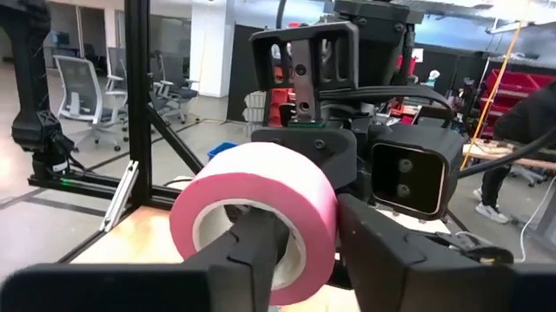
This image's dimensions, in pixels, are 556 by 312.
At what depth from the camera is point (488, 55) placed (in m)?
3.948

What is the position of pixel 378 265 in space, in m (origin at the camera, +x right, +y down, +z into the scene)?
(0.025, 0.027, 0.071)

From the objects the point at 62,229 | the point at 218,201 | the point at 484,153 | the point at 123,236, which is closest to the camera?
the point at 218,201

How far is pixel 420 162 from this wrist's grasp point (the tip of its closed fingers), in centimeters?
9.2

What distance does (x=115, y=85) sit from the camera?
141.13 inches

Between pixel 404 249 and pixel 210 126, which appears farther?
pixel 210 126

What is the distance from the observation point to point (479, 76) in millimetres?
4008

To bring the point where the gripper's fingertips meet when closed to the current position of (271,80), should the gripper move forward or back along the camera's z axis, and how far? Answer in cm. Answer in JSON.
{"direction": "forward", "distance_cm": 6.1}

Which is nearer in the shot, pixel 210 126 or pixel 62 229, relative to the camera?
pixel 62 229

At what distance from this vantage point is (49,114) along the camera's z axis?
24.75 inches

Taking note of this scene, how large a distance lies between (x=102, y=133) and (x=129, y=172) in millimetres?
3310

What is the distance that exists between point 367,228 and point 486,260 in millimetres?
666

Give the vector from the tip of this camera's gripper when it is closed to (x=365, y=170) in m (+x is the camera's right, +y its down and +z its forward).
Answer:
(0.042, -0.011, 0.063)

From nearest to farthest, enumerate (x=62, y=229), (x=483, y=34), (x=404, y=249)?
(x=404, y=249) → (x=62, y=229) → (x=483, y=34)

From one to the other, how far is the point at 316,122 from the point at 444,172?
0.078m

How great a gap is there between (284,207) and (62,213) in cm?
236.3

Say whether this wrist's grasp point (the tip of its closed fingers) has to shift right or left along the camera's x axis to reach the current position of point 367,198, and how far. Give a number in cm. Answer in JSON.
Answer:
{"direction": "right", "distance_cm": 4.4}

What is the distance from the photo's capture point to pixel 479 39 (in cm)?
414.5

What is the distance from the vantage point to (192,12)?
15.547 feet

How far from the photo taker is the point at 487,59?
12.929ft

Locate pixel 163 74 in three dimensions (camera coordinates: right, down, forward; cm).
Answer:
(-196.9, -143.8, 479.5)

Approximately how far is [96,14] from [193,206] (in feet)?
17.662

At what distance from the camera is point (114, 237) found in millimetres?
526

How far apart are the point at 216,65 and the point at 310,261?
520.3 cm

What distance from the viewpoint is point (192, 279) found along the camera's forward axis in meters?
0.035

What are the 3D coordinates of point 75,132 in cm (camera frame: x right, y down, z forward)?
(-237.4, -30.3, 325.3)

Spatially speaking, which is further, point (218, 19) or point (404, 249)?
point (218, 19)
